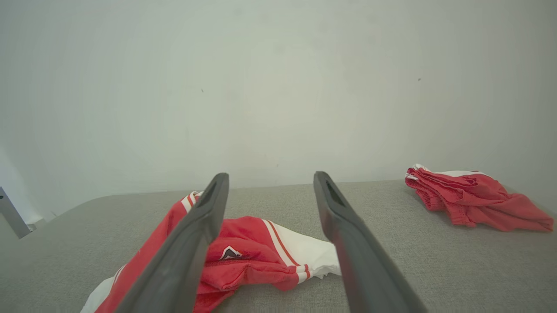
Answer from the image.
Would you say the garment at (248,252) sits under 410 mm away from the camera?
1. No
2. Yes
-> 2.
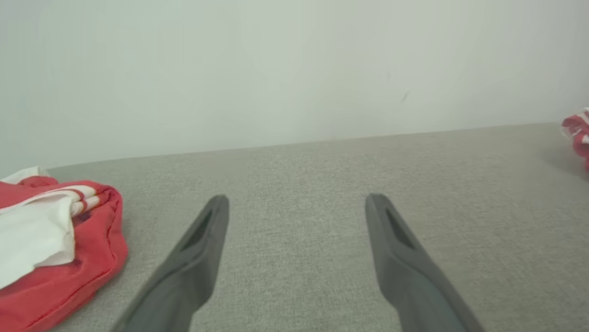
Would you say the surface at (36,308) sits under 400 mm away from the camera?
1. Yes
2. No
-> 1.
